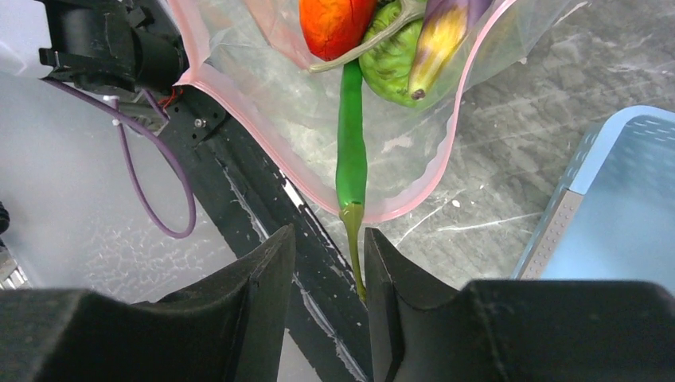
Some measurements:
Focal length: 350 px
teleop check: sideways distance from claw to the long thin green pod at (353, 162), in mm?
right: 10 millimetres
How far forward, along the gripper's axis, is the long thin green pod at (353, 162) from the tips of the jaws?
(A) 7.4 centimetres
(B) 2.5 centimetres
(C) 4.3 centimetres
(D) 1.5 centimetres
(C)
